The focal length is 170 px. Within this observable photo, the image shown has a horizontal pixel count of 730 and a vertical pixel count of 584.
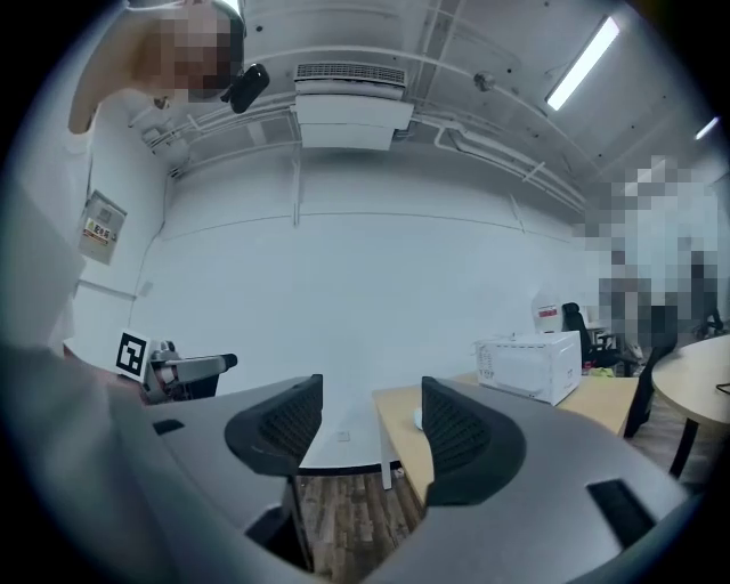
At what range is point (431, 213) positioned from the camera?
5.051 ft

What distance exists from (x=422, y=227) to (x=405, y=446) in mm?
1562

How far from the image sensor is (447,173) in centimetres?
174.2

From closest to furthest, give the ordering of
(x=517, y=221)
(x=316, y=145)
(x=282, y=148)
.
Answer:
1. (x=316, y=145)
2. (x=282, y=148)
3. (x=517, y=221)

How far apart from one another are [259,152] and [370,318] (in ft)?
7.338

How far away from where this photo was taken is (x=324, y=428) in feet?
3.374

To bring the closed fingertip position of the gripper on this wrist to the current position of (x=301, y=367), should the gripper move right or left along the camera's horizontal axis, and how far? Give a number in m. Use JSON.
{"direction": "left", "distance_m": 0.460}

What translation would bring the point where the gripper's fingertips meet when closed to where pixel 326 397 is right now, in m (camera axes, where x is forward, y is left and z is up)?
(0.978, 0.284, -0.678)

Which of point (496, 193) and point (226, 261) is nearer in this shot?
point (226, 261)

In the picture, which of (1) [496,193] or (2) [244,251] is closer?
(2) [244,251]

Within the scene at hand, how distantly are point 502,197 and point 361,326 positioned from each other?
8.144ft

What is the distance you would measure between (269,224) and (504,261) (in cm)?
233.0

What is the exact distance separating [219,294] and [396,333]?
1439mm

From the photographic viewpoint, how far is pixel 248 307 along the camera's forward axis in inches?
45.30

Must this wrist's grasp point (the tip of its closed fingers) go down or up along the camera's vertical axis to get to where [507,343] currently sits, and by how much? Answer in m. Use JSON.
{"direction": "down", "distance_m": 0.179}

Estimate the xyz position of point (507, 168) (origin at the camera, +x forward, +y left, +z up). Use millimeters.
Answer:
(1438, -1646, 1487)

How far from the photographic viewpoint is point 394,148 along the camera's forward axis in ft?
5.655

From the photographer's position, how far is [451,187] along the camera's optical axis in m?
1.683

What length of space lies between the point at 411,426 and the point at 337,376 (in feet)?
2.260

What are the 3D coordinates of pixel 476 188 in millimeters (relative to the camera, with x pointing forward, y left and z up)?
(1753, -1348, 1309)

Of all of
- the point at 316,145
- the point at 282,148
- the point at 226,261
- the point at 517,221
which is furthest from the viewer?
the point at 517,221

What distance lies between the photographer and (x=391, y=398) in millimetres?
870

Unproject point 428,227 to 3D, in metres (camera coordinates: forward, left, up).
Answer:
(1.495, -0.557, 0.611)

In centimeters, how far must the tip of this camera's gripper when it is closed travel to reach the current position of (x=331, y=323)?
114.0

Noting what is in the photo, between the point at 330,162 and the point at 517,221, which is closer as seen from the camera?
the point at 330,162

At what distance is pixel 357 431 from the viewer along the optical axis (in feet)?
3.432

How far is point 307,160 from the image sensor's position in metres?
1.543
